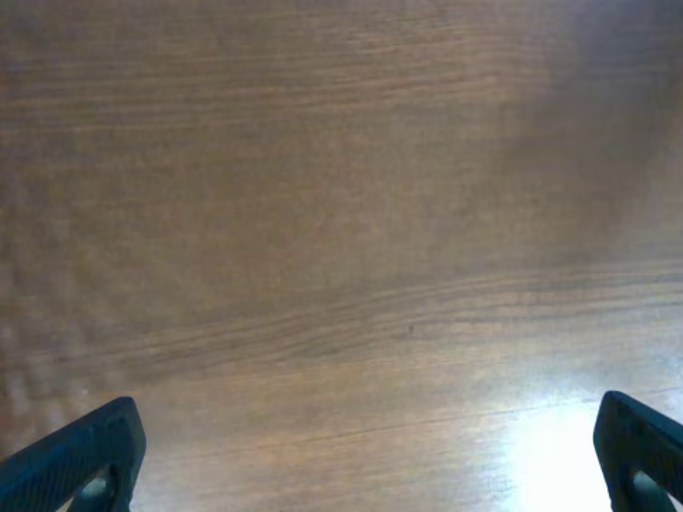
Input: distance camera pixel column 524, row 472
a: 35 centimeters
b: 17 centimeters
c: 68 centimeters
d: 9 centimeters
Output: a: 35 centimeters
Input: distance camera pixel column 292, row 418
a: 22 centimeters
b: 15 centimeters
c: 34 centimeters
d: 51 centimeters
Output: c: 34 centimeters
Input: distance camera pixel column 475, row 433
a: 34 centimeters
b: 10 centimeters
c: 64 centimeters
d: 18 centimeters
Output: a: 34 centimeters
Input: distance camera pixel column 464, row 23
a: 61 centimeters
b: 33 centimeters
Output: b: 33 centimeters
Input: distance camera pixel column 392, row 461
a: 16 centimeters
b: 75 centimeters
c: 163 centimeters
d: 34 centimeters
Output: d: 34 centimeters
Input: distance camera pixel column 56, row 374
a: 33 centimeters
b: 15 centimeters
Output: a: 33 centimeters
Input: what is distance between pixel column 464, row 23 and pixel column 524, row 472
a: 34 centimeters
b: 17 centimeters
c: 68 centimeters
d: 9 centimeters
Output: a: 34 centimeters
